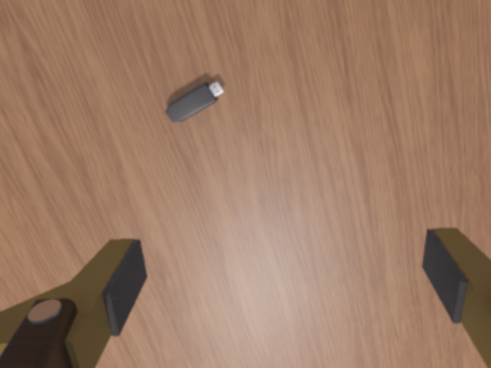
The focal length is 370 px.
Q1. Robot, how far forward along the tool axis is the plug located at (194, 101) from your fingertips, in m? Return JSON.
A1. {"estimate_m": 0.163}

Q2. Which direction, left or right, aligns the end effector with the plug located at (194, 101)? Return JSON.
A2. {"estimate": "left"}

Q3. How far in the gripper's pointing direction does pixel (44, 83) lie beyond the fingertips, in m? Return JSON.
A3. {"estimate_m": 0.173}

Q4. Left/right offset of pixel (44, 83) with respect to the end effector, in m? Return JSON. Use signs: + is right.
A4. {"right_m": -0.153}

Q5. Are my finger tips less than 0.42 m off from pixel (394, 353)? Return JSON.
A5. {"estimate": true}

